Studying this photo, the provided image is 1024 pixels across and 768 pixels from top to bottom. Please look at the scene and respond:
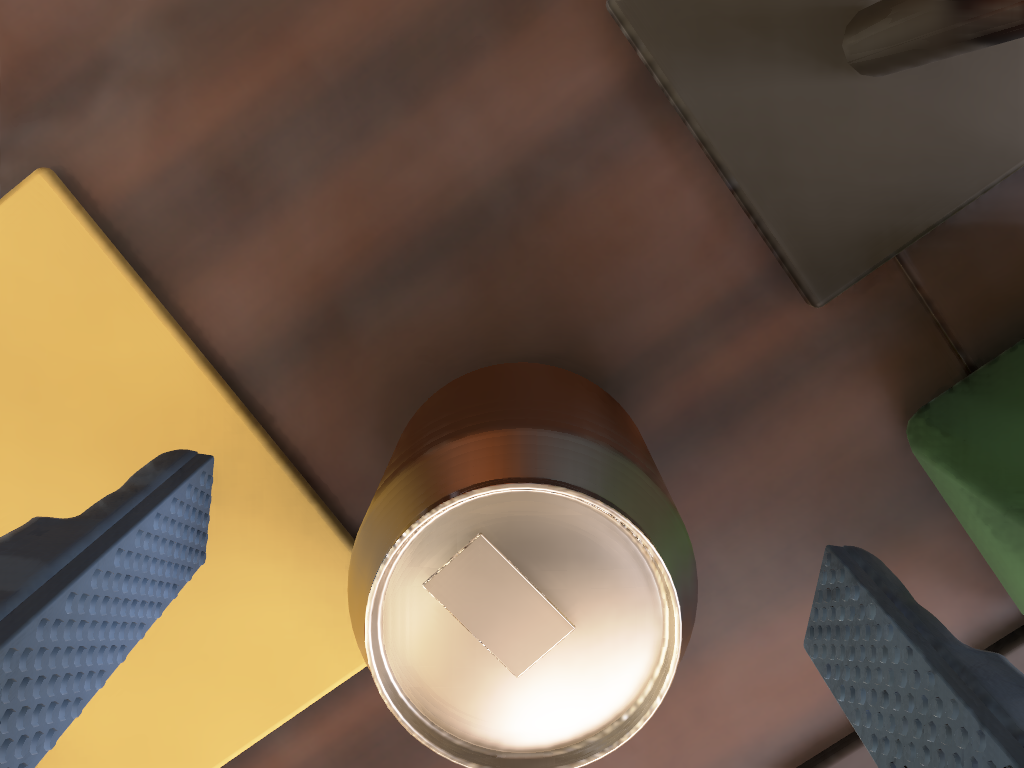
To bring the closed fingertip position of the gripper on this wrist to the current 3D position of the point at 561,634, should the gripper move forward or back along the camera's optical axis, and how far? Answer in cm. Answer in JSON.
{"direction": "back", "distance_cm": 3.8}

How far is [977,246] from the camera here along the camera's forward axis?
24.0 cm

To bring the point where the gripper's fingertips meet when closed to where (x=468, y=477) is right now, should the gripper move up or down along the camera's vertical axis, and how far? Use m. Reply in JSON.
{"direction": "up", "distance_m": 0.020}

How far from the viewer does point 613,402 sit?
22.8 centimetres

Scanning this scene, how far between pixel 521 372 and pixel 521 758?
85 mm

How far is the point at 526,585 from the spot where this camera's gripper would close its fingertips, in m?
0.04

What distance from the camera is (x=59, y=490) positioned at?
0.25m

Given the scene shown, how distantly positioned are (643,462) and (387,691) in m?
0.06

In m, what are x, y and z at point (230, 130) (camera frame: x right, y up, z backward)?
(-0.069, 0.062, -0.235)

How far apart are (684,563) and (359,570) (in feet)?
0.19

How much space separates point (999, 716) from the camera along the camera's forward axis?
0.14 m

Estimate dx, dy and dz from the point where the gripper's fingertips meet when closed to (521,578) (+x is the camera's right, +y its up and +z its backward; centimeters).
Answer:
(0.1, 0.2, 4.0)

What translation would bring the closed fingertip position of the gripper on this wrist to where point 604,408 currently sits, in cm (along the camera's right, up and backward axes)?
(2.0, 3.0, -0.4)

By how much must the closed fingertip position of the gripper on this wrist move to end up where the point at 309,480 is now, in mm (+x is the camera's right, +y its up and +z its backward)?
(-54, 10, -49)

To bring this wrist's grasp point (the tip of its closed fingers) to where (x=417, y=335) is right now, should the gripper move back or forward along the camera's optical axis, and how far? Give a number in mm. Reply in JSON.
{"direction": "forward", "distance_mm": 41}

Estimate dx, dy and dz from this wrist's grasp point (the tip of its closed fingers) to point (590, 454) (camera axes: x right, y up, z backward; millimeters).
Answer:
(13, 23, 34)

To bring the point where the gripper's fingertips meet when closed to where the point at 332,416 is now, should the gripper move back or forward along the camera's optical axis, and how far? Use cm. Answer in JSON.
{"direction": "forward", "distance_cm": 4.5}

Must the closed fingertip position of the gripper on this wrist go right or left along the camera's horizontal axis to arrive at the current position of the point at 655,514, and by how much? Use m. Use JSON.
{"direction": "right", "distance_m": 0.025}

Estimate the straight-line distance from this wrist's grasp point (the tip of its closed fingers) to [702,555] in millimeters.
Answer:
73

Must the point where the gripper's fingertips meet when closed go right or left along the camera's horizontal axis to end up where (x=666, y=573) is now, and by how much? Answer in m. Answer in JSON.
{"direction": "right", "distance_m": 0.025}
